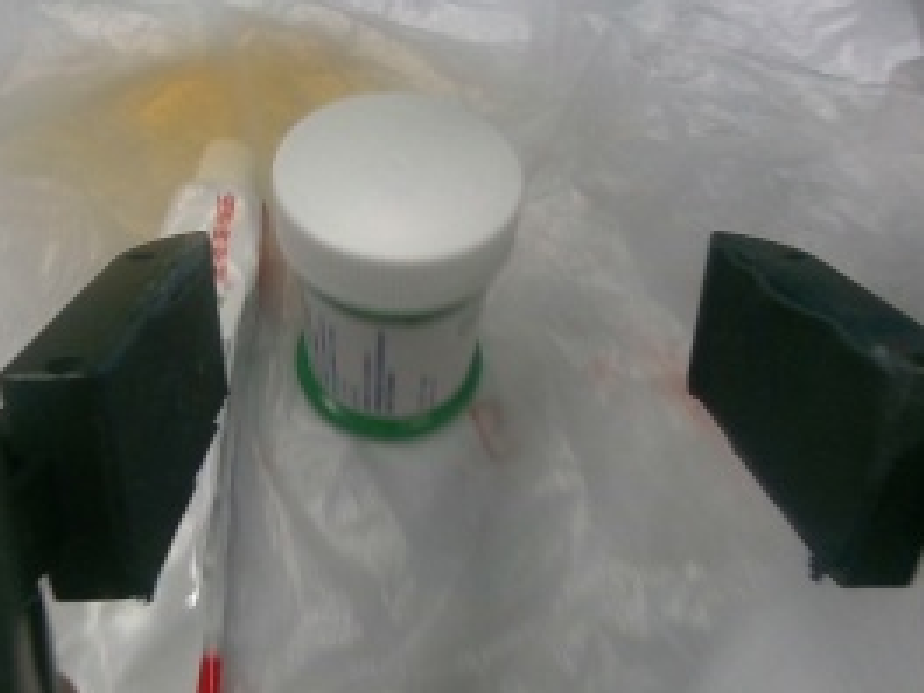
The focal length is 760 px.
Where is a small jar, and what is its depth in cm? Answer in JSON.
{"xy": [397, 176], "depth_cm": 11.9}
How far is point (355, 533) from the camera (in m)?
0.137
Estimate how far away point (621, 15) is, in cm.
23.6
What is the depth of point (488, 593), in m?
0.133
